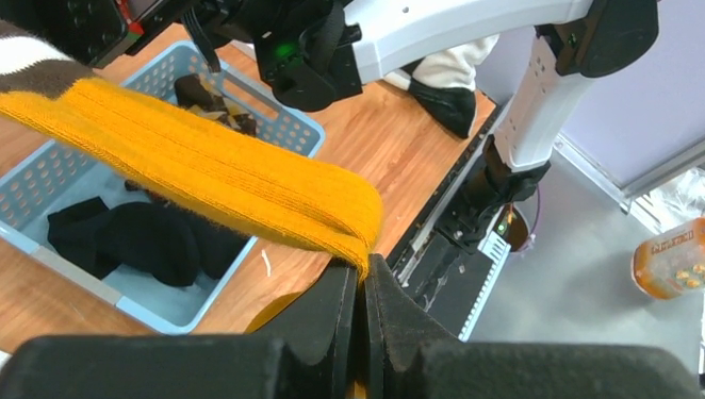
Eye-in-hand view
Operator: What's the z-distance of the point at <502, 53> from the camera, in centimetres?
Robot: 88.9 cm
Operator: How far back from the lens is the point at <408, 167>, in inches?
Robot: 27.7 in
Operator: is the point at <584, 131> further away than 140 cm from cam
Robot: no
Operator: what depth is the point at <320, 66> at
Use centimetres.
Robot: 30.3 cm
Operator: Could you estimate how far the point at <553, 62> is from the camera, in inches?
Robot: 16.2 in
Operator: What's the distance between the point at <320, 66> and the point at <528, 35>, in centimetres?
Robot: 67.7 cm
